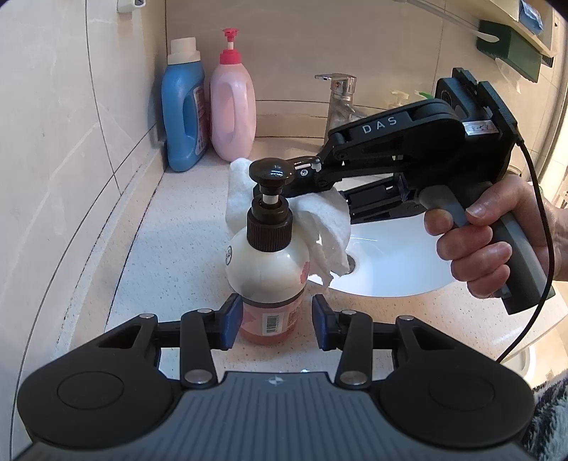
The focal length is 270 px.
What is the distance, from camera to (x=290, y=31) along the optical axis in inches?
16.17

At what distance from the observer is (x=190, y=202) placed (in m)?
0.366

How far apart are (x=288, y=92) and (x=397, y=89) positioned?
26.0cm

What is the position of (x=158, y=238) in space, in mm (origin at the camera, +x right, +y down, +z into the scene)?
(-149, 4, 309)

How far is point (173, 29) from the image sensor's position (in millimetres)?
374

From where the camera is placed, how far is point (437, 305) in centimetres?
25.2

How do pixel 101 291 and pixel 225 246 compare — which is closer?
pixel 101 291

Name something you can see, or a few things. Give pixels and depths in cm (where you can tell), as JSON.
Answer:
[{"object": "white basin", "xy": [390, 258]}, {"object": "speckled worktop", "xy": [170, 255], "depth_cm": 28.9}, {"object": "wipe", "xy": [325, 231], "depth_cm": 16.0}]

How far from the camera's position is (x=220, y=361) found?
20.3 centimetres

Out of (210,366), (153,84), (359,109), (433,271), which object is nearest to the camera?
(210,366)

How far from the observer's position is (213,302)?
248mm

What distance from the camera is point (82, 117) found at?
18.9cm

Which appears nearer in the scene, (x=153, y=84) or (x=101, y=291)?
(x=101, y=291)

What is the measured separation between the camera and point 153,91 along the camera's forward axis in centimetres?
37.6

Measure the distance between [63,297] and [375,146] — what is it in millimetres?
262

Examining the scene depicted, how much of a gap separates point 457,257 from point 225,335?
152 mm

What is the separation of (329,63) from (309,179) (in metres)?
0.447

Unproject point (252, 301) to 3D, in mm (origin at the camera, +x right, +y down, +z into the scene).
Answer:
(-16, 41, 158)
